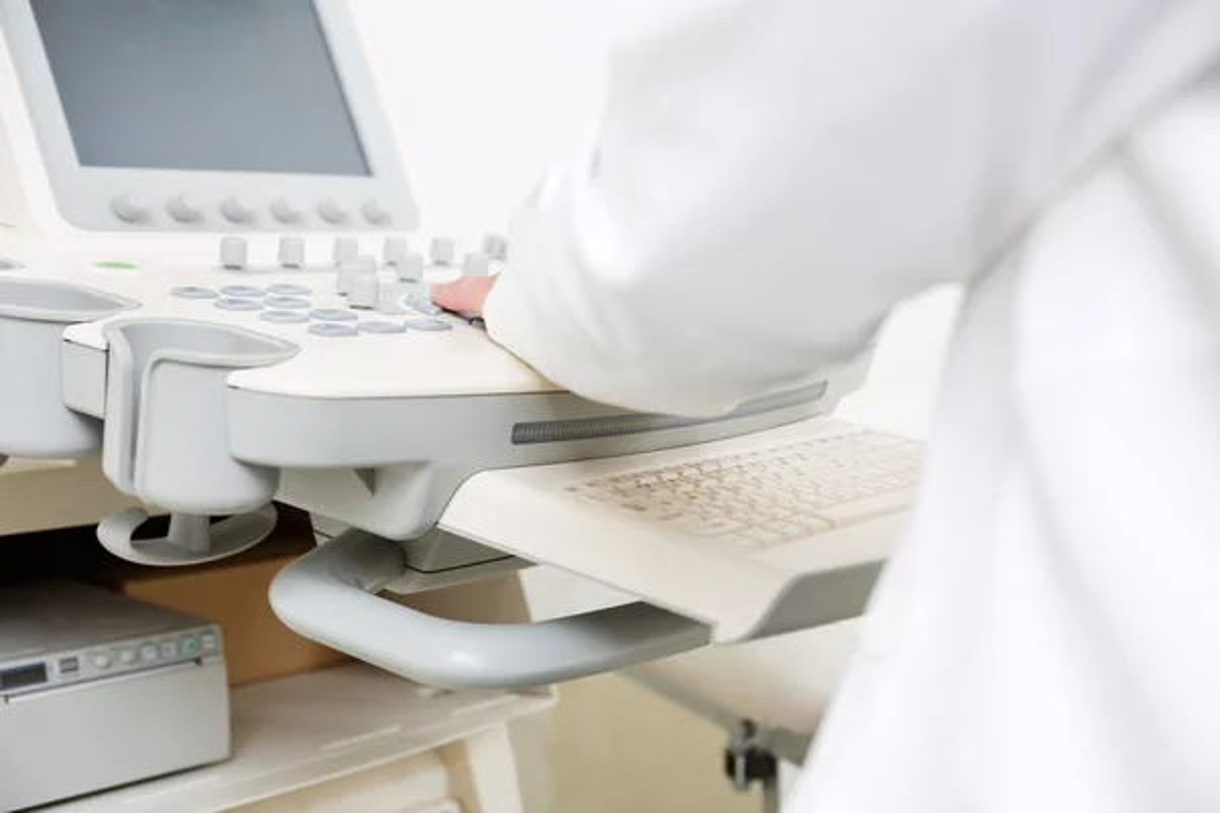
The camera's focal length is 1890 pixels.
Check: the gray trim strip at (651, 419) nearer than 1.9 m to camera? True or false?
True
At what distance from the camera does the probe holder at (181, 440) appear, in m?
1.21 m
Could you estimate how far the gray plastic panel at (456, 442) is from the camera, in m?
1.24 m
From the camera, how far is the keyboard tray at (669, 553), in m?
1.14 m
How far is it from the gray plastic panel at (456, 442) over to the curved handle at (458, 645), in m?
0.13 m
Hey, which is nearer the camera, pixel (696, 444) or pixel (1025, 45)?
Pixel (1025, 45)
